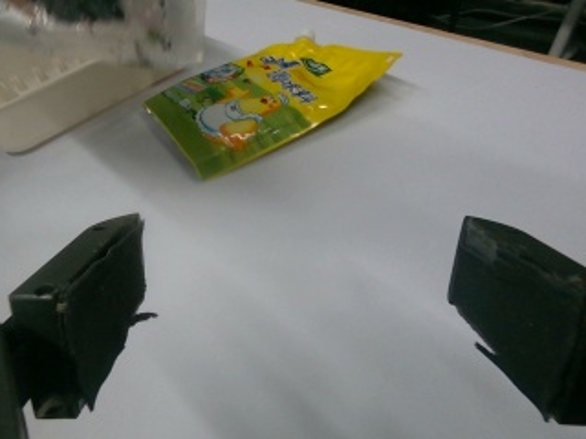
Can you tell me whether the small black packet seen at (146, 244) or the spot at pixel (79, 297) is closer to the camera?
Small black packet not found
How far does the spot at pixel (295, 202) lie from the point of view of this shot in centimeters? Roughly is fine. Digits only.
28
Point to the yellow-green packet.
(273, 90)
